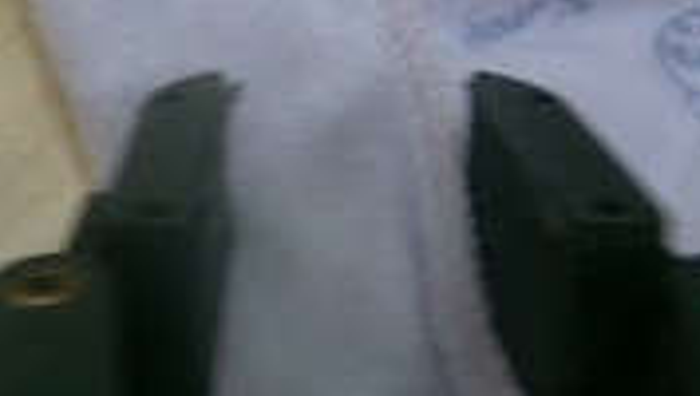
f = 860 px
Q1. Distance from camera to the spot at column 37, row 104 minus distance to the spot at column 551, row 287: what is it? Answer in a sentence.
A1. The difference in camera distance, the spot at column 37, row 104 minus the spot at column 551, row 287, is 3.0 cm.

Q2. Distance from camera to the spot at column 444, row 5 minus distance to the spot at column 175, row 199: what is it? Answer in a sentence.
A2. The difference in camera distance, the spot at column 444, row 5 minus the spot at column 175, row 199, is 5.0 cm.

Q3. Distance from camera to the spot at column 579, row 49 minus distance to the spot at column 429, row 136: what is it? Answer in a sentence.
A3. The difference in camera distance, the spot at column 579, row 49 minus the spot at column 429, row 136, is 3.6 cm.

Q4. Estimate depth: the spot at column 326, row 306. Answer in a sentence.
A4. The spot at column 326, row 306 lies at roughly 9.5 cm from the camera.

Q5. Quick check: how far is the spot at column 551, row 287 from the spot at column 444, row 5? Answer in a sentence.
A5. The straight-line distance between the spot at column 551, row 287 and the spot at column 444, row 5 is 5.9 cm.

